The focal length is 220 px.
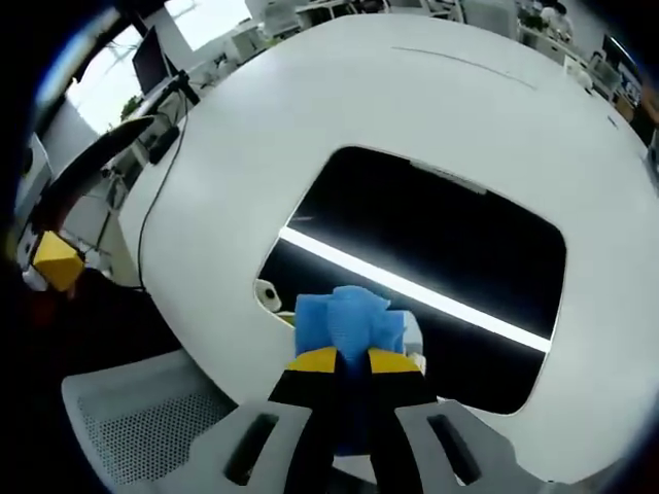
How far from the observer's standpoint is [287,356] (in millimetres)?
139

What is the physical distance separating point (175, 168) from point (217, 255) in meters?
0.24

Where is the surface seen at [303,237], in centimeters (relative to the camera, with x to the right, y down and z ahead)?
(-3.0, -1.1, 16.2)

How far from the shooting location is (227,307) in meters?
0.16

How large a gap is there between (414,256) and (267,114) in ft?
0.90

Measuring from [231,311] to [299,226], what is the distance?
9.1 cm

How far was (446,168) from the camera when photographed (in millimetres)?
163

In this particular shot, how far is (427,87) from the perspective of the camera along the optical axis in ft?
0.69

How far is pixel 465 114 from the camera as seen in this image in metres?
0.18

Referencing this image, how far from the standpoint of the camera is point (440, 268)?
0.13 metres

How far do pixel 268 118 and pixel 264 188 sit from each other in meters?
0.13

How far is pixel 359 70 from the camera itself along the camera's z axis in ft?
0.83

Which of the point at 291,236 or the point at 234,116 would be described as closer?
the point at 291,236

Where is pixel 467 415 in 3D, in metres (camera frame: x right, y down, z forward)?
(0.040, 0.052, 0.045)

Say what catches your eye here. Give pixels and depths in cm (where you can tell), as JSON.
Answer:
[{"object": "round white table", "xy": [309, 124], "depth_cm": 21.7}, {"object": "mirror", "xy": [432, 278]}, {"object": "blue cleaning cloth", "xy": [348, 317], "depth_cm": 11.1}]

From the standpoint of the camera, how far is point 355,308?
11.4 centimetres

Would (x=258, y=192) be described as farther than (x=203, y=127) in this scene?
No
